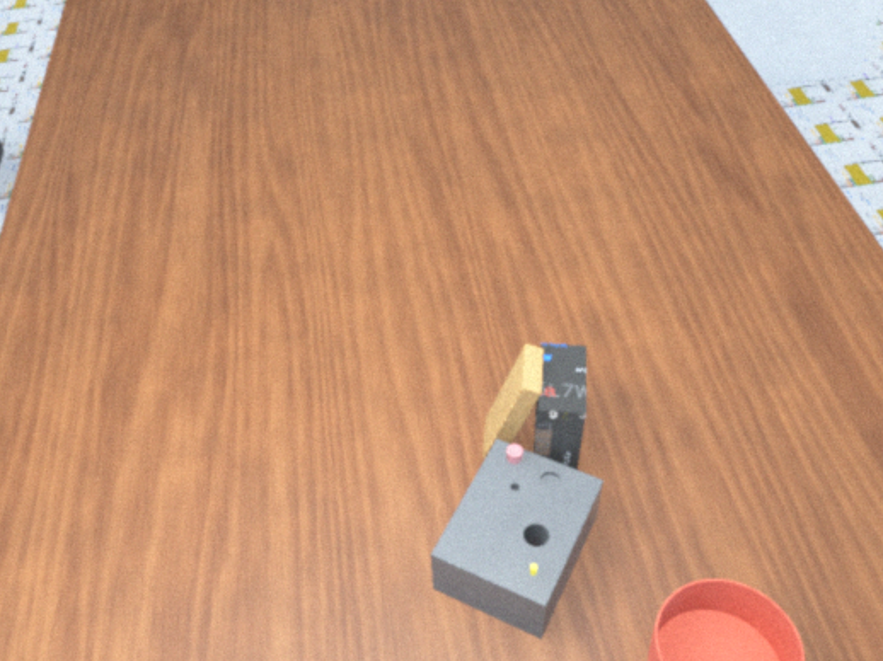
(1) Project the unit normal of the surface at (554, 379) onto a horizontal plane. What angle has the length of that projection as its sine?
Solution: Approx. 0 degrees
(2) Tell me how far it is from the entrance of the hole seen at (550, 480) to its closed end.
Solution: Approx. 0.2 inches
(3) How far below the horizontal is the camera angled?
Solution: Approx. 47 degrees
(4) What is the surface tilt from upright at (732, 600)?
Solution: Approx. 2 degrees
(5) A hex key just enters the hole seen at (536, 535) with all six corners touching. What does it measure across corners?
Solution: Approx. 0.8 inches
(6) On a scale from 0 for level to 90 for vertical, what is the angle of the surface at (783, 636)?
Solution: Approx. 89 degrees
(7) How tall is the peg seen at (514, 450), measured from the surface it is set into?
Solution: Approx. 0.4 inches
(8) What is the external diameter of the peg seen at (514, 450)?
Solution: Approx. 0.5 inches
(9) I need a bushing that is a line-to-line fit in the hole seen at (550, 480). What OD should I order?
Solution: Approx. 0.7 inches
